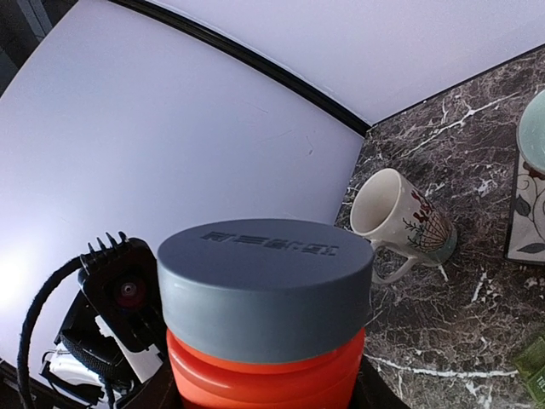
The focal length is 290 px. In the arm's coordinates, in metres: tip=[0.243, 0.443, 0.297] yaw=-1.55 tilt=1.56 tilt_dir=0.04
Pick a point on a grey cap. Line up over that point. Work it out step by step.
Grey cap: at (258, 290)
Spot straight below the gripper: (521, 397)
Error right in the image ~ 0.042 m (as if seen from straight overhead; perspective puts the point's pixel left of the landing spot)
Error up in the image ~ -0.018 m (as if seen from straight overhead; perspective puts the point's pixel above the landing spot)
Image right, in the arm's axes = (cos(yaw), sin(yaw)) = (cos(-1.55), sin(-1.55)) = (0.021, -1.000)
Image up, in the arm's axes = (-sin(yaw), cos(yaw)) = (1.000, 0.021)
Move = error right * image right + error up * image up = 0.042 * (0.021, -1.000) + (-0.018) * (1.000, 0.021) = (-0.017, -0.042) m
New position = tip + move = (0.243, 0.443) + (-0.017, -0.042) = (0.226, 0.401) m
Length of the move = sqrt((-0.017)**2 + (-0.042)**2) = 0.045 m
Lined up already (within 0.02 m)? 0.045 >= 0.02, so no
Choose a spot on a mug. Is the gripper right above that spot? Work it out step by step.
Mug: at (392, 215)
Spot straight below the gripper: (521, 397)
Error right in the image ~ 0.024 m (as if seen from straight overhead; perspective puts the point's pixel left of the landing spot)
Error up in the image ~ 0.205 m
Image right, in the arm's axes = (cos(yaw), sin(yaw)) = (cos(-1.55), sin(-1.55)) = (0.021, -1.000)
Image up, in the arm's axes = (-sin(yaw), cos(yaw)) = (1.000, 0.021)
Move = error right * image right + error up * image up = 0.024 * (0.021, -1.000) + 0.205 * (1.000, 0.021) = (0.206, -0.020) m
New position = tip + move = (0.243, 0.443) + (0.206, -0.020) = (0.449, 0.423) m
Length of the move = sqrt(0.206**2 + (-0.020)**2) = 0.207 m
Lined up (within 0.02 m)? 0.207 >= 0.02, so no
